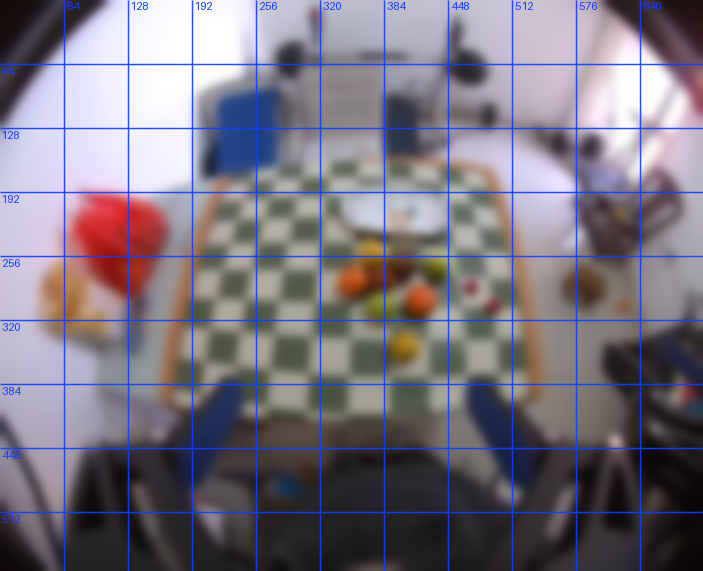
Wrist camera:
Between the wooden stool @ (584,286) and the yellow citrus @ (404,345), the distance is 145.3cm.
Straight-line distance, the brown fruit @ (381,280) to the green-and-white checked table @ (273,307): 23.4cm.
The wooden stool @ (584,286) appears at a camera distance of 115.9cm.
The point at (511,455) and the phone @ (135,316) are 78.6cm apart.
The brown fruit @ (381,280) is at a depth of 52.8cm.
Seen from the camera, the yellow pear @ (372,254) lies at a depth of 54.6cm.
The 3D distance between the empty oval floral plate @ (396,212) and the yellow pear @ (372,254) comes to 16.6cm.
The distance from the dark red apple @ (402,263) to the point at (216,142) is 125.3cm.
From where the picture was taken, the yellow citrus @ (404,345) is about 49.0cm away.
